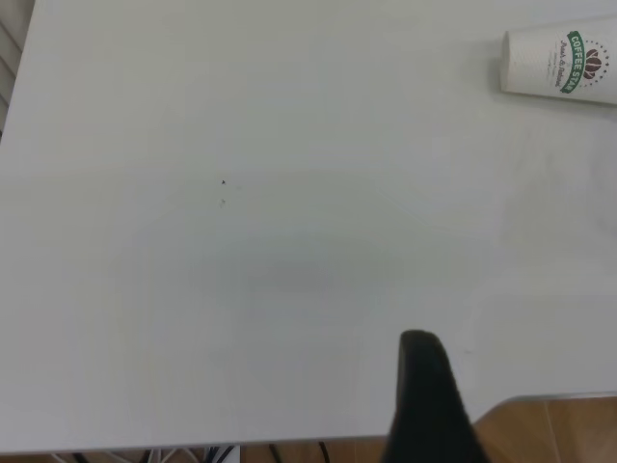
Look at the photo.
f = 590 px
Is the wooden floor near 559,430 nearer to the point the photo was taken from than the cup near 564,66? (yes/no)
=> No
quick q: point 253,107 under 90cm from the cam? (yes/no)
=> Yes
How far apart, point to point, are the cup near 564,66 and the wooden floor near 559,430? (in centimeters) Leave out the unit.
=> 91.9
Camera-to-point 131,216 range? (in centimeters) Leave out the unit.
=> 53.8
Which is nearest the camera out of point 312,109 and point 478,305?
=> point 478,305
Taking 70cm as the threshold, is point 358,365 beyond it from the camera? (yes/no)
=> No
